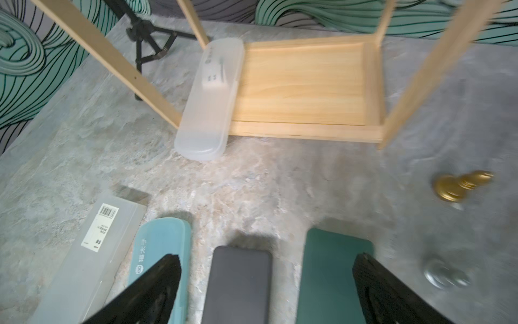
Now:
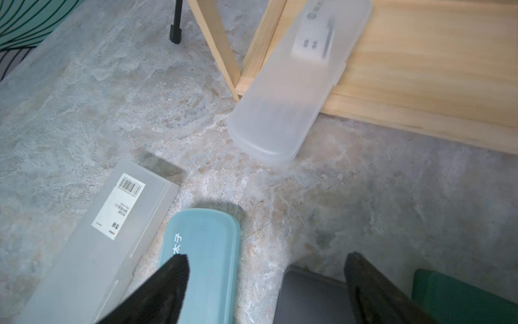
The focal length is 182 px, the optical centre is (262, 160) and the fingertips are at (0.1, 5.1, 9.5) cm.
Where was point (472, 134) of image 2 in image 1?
[332, 133]
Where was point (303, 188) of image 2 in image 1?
[234, 191]
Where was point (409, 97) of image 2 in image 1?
[293, 115]
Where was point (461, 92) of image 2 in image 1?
[324, 106]
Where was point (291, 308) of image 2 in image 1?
[218, 271]
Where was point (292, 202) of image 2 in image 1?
[226, 202]
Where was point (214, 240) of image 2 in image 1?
[170, 239]
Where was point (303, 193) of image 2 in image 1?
[233, 194]
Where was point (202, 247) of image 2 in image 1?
[163, 246]
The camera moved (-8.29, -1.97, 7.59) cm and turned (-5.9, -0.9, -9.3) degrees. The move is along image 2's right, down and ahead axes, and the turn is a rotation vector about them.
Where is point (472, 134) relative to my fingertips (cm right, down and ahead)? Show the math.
In image 1: (332, 133)
Lens distortion: small
With the camera's turn undone = (332, 133) rotated by (5.9, 0.9, 9.3) degrees = (342, 126)
Disparity in x = 342 - 472 = -130 px
Pixels from centre = 342 - 262 = 80 px
Depth = (focal length · move right - pixels from centre · move ahead) / disparity = (182 · (-8.29) - 80 · 7.59) / (-130) = (-1508.78 - 607.2) / (-130) = -2115.98 / (-130) = 16.3 cm
Right of the camera = (x - centre x) · depth / focal length = (472 - 262) · 16.3 / 182 = 18.8 cm
Down from the camera = (y - centre y) · depth / focal length = (134 - 160) · 16.3 / 182 = -2.3 cm
From the fingertips = (right, down, depth) - fingertips = (18.8, -2.3, 16.3) - (0.1, 5.1, 9.5) = (18.7, -7.4, 6.8) cm
Is that point where the fingertips would close? no
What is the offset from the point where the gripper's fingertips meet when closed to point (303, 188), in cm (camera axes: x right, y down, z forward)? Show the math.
In image 1: (234, 191)
Lens distortion: small
With the camera's turn undone = (234, 191) rotated by (5.9, 0.9, 9.3) degrees = (234, 167)
Disparity in x = 234 - 303 = -69 px
Pixels from centre = 234 - 262 = -28 px
Depth = (focal length · move right - pixels from centre · move ahead) / disparity = (182 · (-8.29) - (-28) · 7.59) / (-69) = (-1508.78 - (-212.52)) / (-69) = -1296.26 / (-69) = 18.8 cm
Right of the camera ≈ 4.3 cm
Down from the camera ≈ 2.7 cm
From the fingertips = (right, down, depth) - fingertips = (4.3, 2.7, 18.8) - (0.1, 5.1, 9.5) = (4.2, -2.4, 9.3) cm
Is that point where the fingertips would close? no
